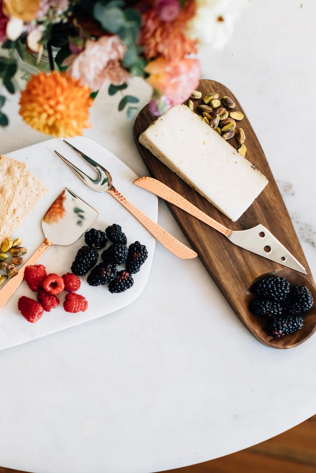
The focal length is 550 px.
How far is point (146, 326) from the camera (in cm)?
58.7
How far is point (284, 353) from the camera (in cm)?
59.3
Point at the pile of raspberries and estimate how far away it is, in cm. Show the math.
Position in the image: (49, 293)
Edges: (19, 298), (83, 295)
Size in the image = sqrt((83 - 19)**2 + (298 - 295)**2) = 64 px
True size ~ 6.4 cm
Depth = focal length * true size / size in the image = 550 * 6.4 / 64 = 55.0 cm
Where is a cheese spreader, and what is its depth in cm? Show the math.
Position in the image: (238, 238)
Edges: (137, 179), (306, 272)
Size in the image = sqrt((306 - 137)**2 + (272 - 179)**2) = 193 px
True size ~ 20.3 cm
Depth = focal length * true size / size in the image = 550 * 20.3 / 193 = 57.8 cm
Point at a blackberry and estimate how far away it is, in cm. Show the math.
Position in the image: (272, 288)
Edges: (251, 288), (289, 288)
Size in the image = 289 - 251 = 38 px
True size ~ 4.0 cm
Depth = focal length * true size / size in the image = 550 * 4.0 / 38 = 57.9 cm
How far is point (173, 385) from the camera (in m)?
0.587
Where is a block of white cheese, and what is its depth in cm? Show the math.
Position in the image: (204, 160)
Edges: (156, 120), (252, 201)
Size in the image = sqrt((252 - 156)**2 + (201 - 120)**2) = 126 px
True size ~ 13.1 cm
Depth = focal length * true size / size in the image = 550 * 13.1 / 126 = 57.2 cm
